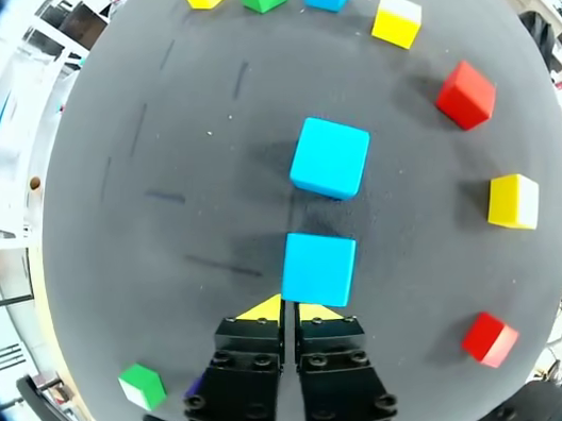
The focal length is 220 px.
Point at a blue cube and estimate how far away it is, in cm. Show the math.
Pixel: (317, 260)
Endpoints: (284, 266), (352, 273)
Size in pixels = sqrt((352 - 284)**2 + (273 - 266)**2) = 68 px
Real size ~ 2.9 cm
Depth = focal length * real size / size in pixels = 220 * 2.9 / 68 = 9.4 cm
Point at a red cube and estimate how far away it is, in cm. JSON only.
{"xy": [466, 98], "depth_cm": 8.7}
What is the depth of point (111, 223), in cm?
14.2
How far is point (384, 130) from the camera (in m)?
0.120
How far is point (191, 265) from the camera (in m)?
0.131
